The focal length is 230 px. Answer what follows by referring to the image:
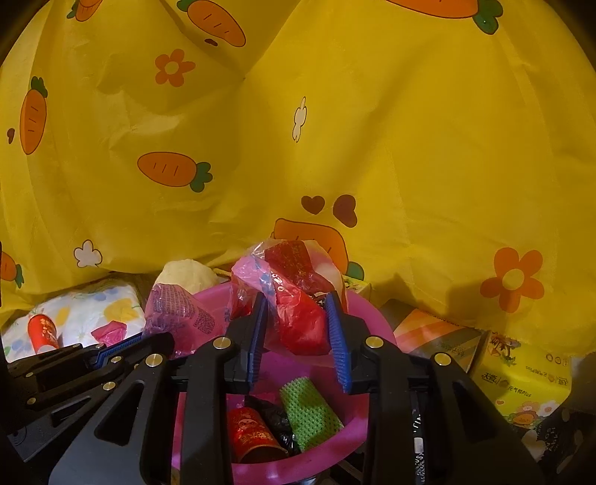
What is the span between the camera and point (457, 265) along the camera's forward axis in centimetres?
22.0

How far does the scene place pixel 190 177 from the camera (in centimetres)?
45.0

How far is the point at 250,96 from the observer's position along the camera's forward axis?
0.395 meters

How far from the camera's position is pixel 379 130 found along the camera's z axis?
0.783 feet

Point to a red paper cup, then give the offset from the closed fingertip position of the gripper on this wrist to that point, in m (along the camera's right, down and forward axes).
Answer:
[253,432], offset (-0.050, 0.179, 0.065)

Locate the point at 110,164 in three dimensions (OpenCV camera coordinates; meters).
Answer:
(-0.394, -0.170, 0.349)

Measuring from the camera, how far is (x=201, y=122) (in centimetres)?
40.4

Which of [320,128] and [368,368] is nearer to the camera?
[368,368]

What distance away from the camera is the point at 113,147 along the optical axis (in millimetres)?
344

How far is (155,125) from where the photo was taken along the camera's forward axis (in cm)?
36.7

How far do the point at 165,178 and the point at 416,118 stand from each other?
47.2 centimetres

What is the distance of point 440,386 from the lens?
5.1 centimetres

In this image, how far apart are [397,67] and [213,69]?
1.187 feet

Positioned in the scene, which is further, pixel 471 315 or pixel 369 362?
pixel 471 315

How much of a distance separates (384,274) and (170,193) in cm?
45.3

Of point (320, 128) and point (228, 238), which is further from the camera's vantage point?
point (228, 238)

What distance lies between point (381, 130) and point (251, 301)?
23.8 centimetres

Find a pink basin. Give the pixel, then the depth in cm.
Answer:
[376,317], 19.3 cm

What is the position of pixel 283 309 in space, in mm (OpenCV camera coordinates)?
(-6, 32, 108)
